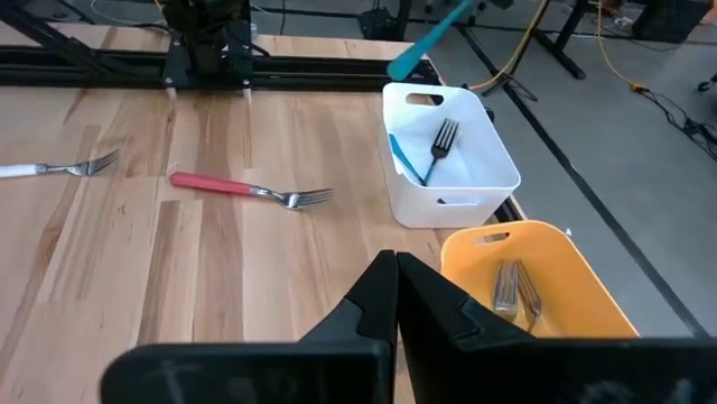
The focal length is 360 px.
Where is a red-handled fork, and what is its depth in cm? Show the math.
Pixel: (292, 200)
Opposite edges: (172, 183), (324, 200)
Size in the image = √((324 - 172)² + (200 - 183)²) = 153 px
Real size ≈ 17.9 cm
Distance = focal length · real size / size in the image = 360 · 17.9 / 153 = 42.1 cm
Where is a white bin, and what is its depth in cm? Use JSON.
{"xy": [417, 119], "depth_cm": 53.6}
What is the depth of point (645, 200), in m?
1.94
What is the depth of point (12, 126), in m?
0.44
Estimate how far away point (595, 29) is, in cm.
335.8
